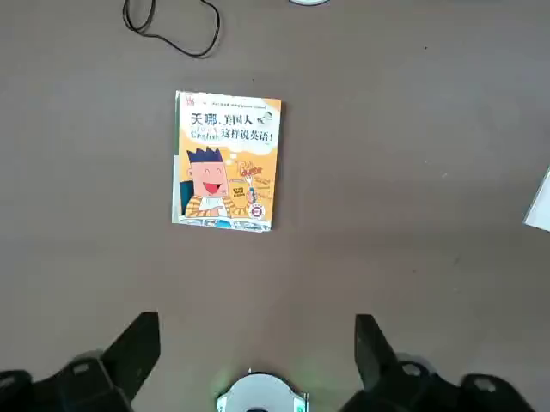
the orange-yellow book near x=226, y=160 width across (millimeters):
187
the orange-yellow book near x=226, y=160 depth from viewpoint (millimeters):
595
